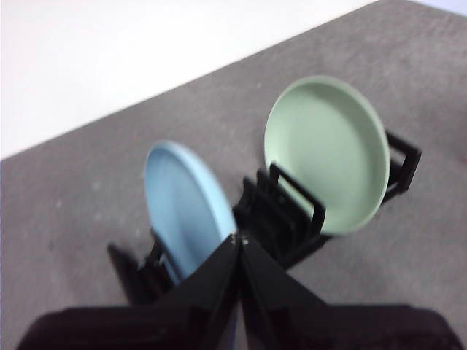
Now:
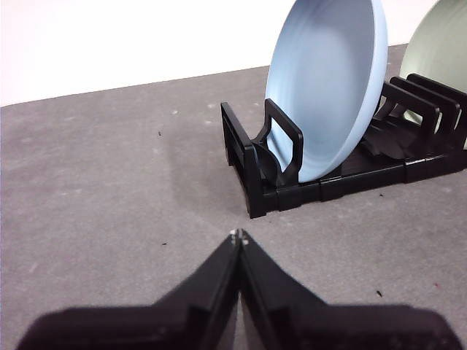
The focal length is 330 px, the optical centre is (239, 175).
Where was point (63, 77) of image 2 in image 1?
out of view
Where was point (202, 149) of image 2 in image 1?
[100, 264]
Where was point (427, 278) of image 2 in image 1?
out of view
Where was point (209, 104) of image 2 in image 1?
[95, 183]
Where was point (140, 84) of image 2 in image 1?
[7, 155]
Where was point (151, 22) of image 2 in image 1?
out of view
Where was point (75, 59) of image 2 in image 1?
out of view
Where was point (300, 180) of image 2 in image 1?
hidden
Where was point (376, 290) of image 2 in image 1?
out of view
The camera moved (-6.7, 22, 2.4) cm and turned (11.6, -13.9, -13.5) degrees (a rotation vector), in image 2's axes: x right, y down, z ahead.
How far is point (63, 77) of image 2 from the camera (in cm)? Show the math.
In image 1: out of view, so can't triangulate
Depth: about 69.9 cm
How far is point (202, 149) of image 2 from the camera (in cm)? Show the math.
In image 1: (100, 264)
Lens distortion: small
With the camera's turn undone = (100, 264) rotated by (-11.6, 13.9, 13.5) degrees = (157, 304)
Parallax in y = 304 - 149 = 155 px
Pixels from centre = 304 - 175 = 129 px
Depth = (focal length * move down - pixels from centre * move ahead) / parallax = (330 * 22 - 129 * 2.4) / 155 = (7260 - 309.6) / 155 = 6950.4 / 155 = 44.8 cm
